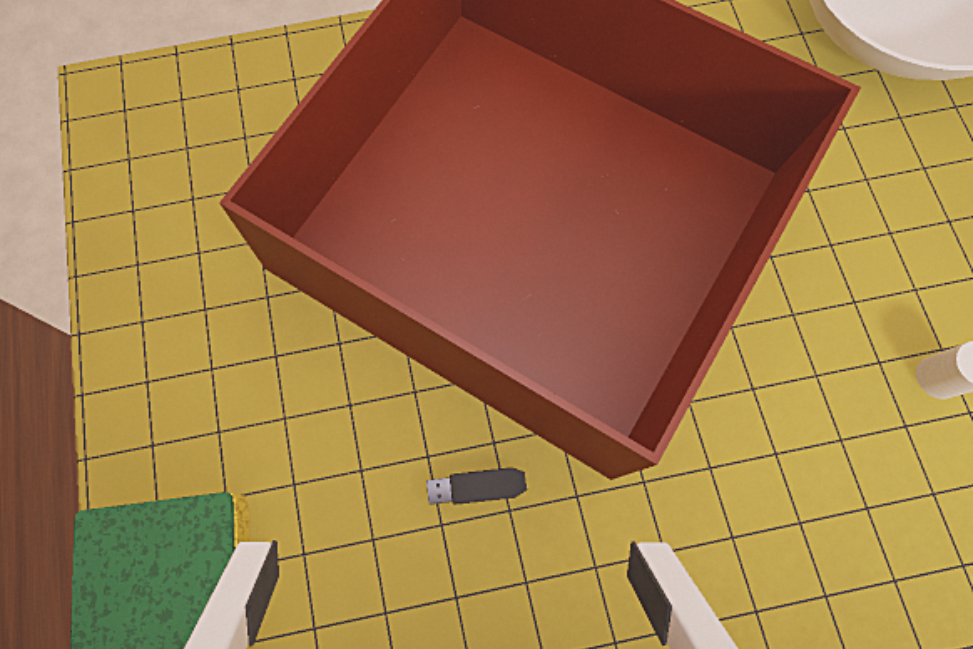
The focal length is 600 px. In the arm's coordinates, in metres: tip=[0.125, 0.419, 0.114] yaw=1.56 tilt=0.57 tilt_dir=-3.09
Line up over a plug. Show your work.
Plug: pixel (477, 485)
Where the gripper would land: (452, 548)
Error right in the picture: about 0.013 m
Error up in the picture: about 0.030 m
Picture right, in the arm's axes = (cos(yaw), sin(yaw)) = (cos(1.56), sin(1.56)) = (0.011, 1.000)
Picture up, in the arm's axes = (-sin(yaw), cos(yaw)) = (-1.000, 0.011)
Move = error right * picture right + error up * picture up = 0.013 * (0.011, 1.000) + 0.030 * (-1.000, 0.011) = (-0.030, 0.013) m
Target = tip + move = (0.125, 0.419) + (-0.030, 0.013) = (0.095, 0.432) m
Length of the move = sqrt((-0.030)^2 + 0.013^2) = 0.033 m
Lined up to begin with (within 0.02 m)? 0.033 >= 0.02, so no
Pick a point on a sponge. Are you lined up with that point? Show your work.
Sponge: pixel (149, 594)
Where the gripper would land: (452, 548)
Error right in the picture: about -0.137 m
Error up in the picture: about -0.020 m
Picture right, in the arm's axes = (cos(yaw), sin(yaw)) = (cos(1.56), sin(1.56)) = (0.011, 1.000)
Picture up, in the arm's axes = (-sin(yaw), cos(yaw)) = (-1.000, 0.011)
Move = error right * picture right + error up * picture up = -0.137 * (0.011, 1.000) + (-0.020) * (-1.000, 0.011) = (0.018, -0.137) m
Target = tip + move = (0.125, 0.419) + (0.018, -0.137) = (0.143, 0.282) m
Length of the move = sqrt(0.018^2 + (-0.137)^2) = 0.138 m
Lined up (within 0.02 m)? 0.138 >= 0.02, so no
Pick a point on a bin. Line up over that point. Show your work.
Bin: pixel (544, 193)
Where the gripper would land: (452, 548)
Error right in the picture: about 0.055 m
Error up in the picture: about 0.198 m
Picture right, in the arm's axes = (cos(yaw), sin(yaw)) = (cos(1.56), sin(1.56)) = (0.011, 1.000)
Picture up, in the arm's axes = (-sin(yaw), cos(yaw)) = (-1.000, 0.011)
Move = error right * picture right + error up * picture up = 0.055 * (0.011, 1.000) + 0.198 * (-1.000, 0.011) = (-0.197, 0.057) m
Target = tip + move = (0.125, 0.419) + (-0.197, 0.057) = (-0.072, 0.476) m
Length of the move = sqrt((-0.197)^2 + 0.057^2) = 0.205 m
Lined up to begin with (within 0.02 m)? 0.205 >= 0.02, so no
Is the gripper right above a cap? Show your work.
Cap: pixel (947, 372)
Where the gripper would land: (452, 548)
Error right in the picture: about 0.248 m
Error up in the picture: about 0.086 m
Picture right, in the arm's axes = (cos(yaw), sin(yaw)) = (cos(1.56), sin(1.56)) = (0.011, 1.000)
Picture up, in the arm's axes = (-sin(yaw), cos(yaw)) = (-1.000, 0.011)
Move = error right * picture right + error up * picture up = 0.248 * (0.011, 1.000) + 0.086 * (-1.000, 0.011) = (-0.083, 0.249) m
Target = tip + move = (0.125, 0.419) + (-0.083, 0.249) = (0.042, 0.668) m
Length of the move = sqrt((-0.083)^2 + 0.249^2) = 0.262 m
Lined up (within 0.02 m)? 0.262 >= 0.02, so no
